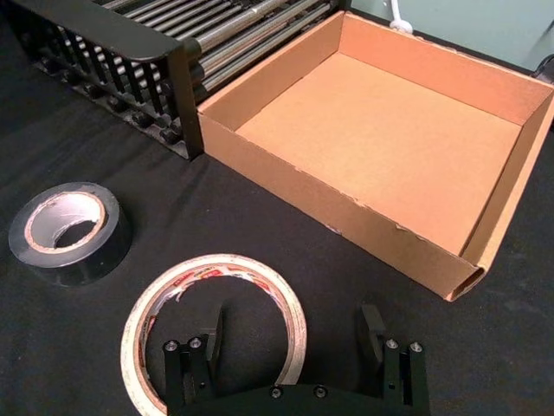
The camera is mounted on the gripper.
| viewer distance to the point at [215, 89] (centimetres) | 24 |
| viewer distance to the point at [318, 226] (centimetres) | 22 |
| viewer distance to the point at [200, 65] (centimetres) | 22 |
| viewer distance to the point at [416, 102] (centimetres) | 31 |
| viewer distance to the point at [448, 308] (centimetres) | 19 |
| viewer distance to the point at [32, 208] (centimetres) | 20 |
